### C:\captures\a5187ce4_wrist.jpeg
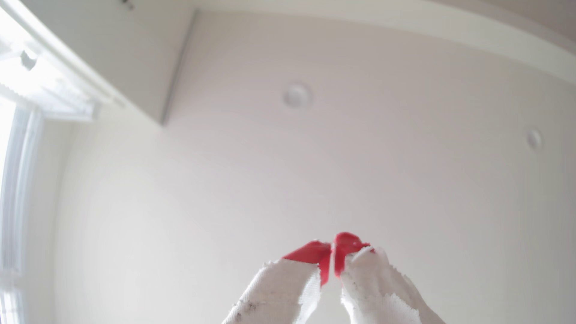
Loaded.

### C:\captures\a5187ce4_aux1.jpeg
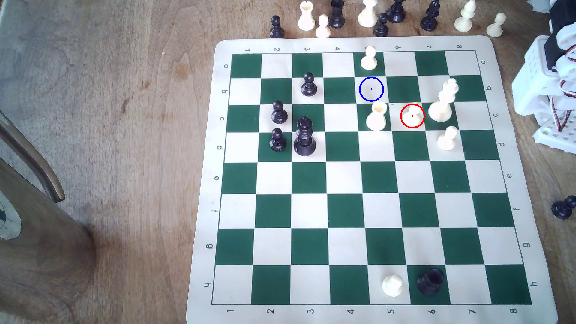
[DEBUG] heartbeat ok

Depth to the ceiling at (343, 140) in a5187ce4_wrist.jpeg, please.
97.9 centimeters
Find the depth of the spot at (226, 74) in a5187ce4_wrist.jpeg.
98.8 centimeters
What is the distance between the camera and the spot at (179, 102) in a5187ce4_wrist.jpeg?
97.8 centimeters
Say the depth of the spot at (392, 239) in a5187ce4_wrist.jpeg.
95.4 centimeters
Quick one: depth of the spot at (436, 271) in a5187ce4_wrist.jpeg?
93.9 centimeters
